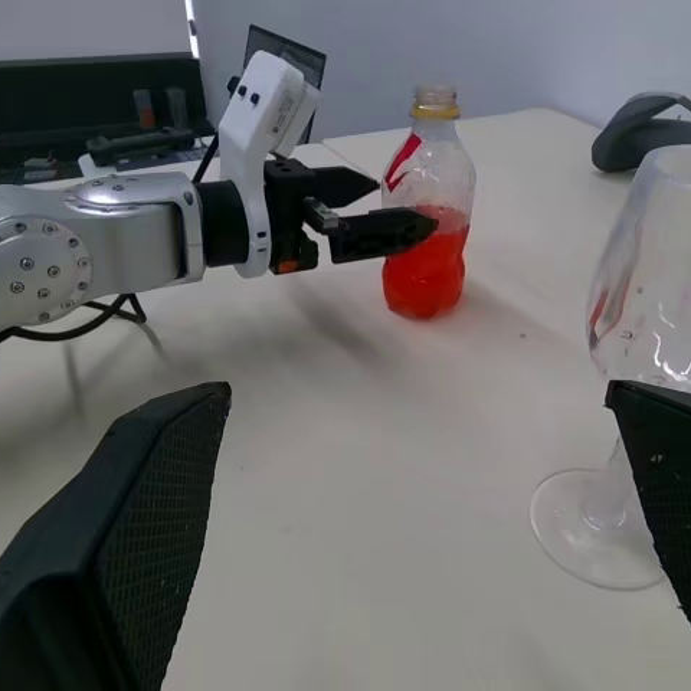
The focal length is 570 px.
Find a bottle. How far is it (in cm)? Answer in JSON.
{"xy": [429, 179], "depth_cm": 34.8}
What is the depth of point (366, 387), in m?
0.351
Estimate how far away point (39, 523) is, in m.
0.061
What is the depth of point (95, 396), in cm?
34.0
